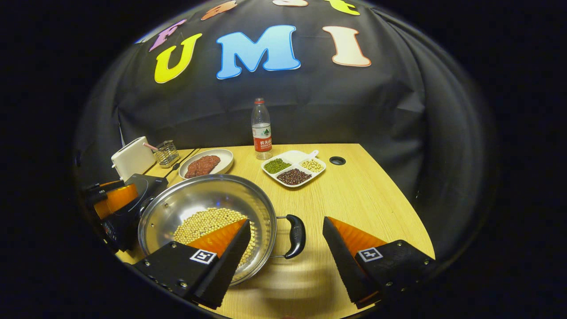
What distance is the spot at 290,121 from the camera at? Tell me briefly.
=> The depth is 20.9 inches.
I need the depth offset of the spot at 188,107 relative to the spot at 259,215, please. Tell me briefly.
=> by 10.9 inches
If I'm looking through this camera, how far away is the spot at 389,170? Tell me briefly.
=> About 21.7 inches.
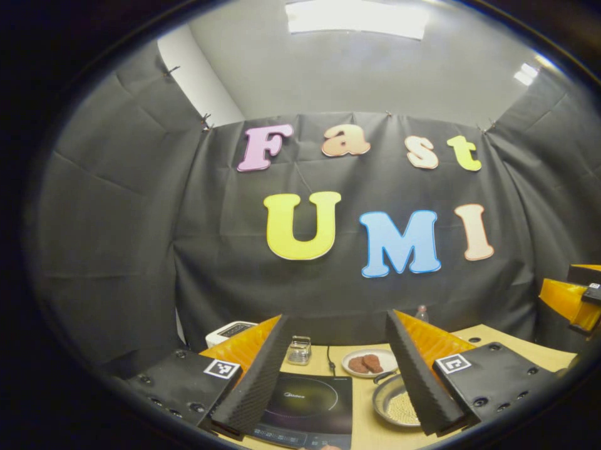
What distance is the spot at 236,168 from the camera at? Tell me briefly.
=> The depth is 40.0 inches.
I need the depth offset of the spot at 210,207 relative to the spot at 408,279, please. Tell me briefly.
=> by 9.0 inches
If I'm looking through this camera, how far away is the spot at 242,222? Tell me briefly.
=> About 35.8 inches.
